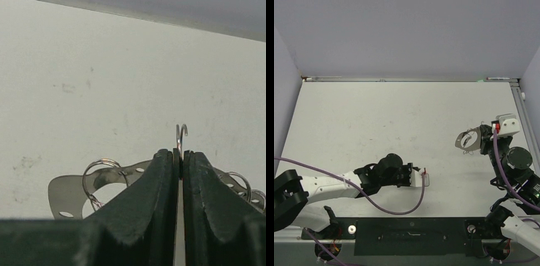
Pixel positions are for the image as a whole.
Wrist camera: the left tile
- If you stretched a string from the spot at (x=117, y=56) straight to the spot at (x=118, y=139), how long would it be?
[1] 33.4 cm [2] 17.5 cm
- 2
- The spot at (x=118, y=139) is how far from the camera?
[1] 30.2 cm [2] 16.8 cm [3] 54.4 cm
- 3
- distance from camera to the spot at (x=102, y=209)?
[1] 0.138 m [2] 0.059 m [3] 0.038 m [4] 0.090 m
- 4
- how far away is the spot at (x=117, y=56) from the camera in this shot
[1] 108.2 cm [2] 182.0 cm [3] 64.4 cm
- 3
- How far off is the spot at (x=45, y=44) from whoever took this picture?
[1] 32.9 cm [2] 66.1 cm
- 2
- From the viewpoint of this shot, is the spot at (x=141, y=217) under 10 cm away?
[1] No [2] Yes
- 2
